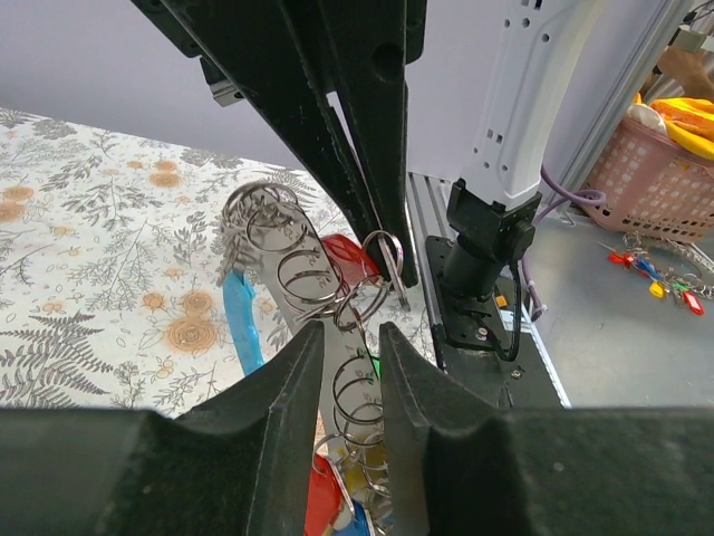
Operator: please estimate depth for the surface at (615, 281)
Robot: 648 mm
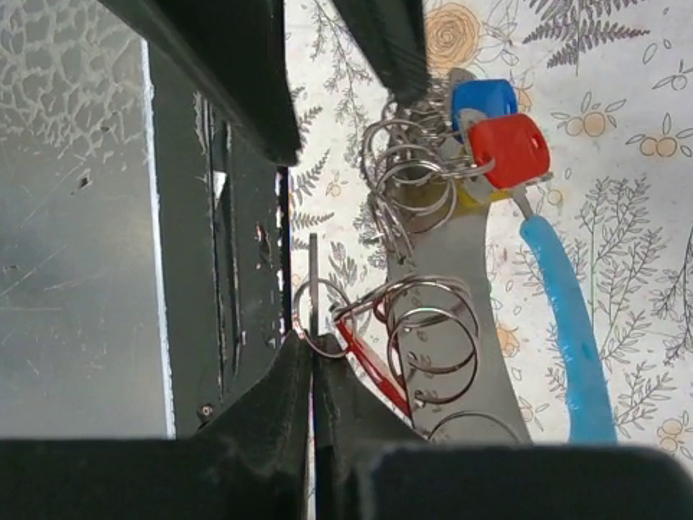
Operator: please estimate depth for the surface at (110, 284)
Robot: 504 mm
